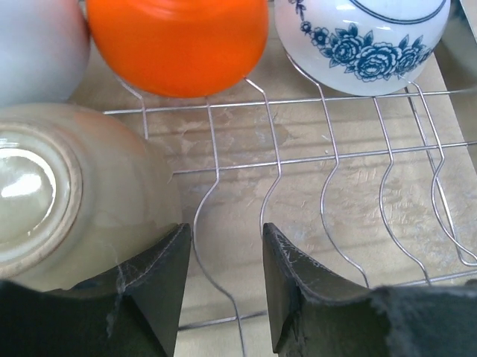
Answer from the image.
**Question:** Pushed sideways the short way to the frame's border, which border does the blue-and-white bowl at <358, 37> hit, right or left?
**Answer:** Right

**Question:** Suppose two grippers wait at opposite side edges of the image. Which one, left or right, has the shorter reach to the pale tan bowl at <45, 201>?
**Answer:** Left

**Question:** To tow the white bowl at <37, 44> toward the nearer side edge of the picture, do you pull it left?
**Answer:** Yes

